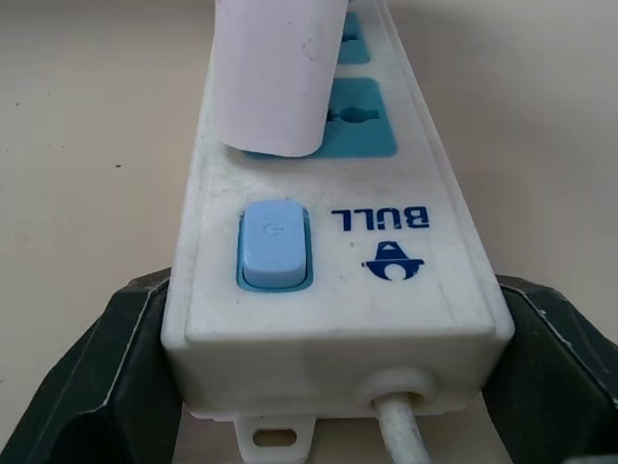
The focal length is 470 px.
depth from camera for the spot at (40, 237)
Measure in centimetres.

Its depth is about 12.3 cm.

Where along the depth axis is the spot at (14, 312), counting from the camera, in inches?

The depth is 4.2 in.

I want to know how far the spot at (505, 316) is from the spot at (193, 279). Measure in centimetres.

Approximately 4.9 cm.

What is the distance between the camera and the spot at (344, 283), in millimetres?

I'd say 76 mm.

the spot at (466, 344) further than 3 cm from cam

Yes

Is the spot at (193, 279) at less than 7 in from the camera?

Yes

